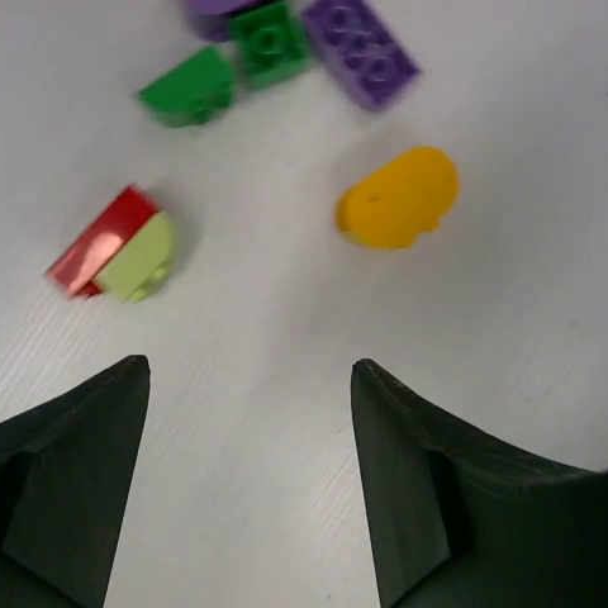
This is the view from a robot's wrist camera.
Would the horizontal pixel coordinate of the centre be larger than that of the green curved brick at (195,91)? yes
Reading the image line by line, starting at the top like a page of text, which of the yellow rounded lego at (400,202) or the green curved brick at (195,91) comes later? the yellow rounded lego
Tap the purple brick at (359,47) on its side farthest from the green curved brick at (195,91). Does it scoot left or right as the camera sees it? left
If you crop this photo a little at a time from the bottom edge, which of the green curved brick at (195,91) or the yellow rounded lego at (400,202) gets cut off first? the yellow rounded lego
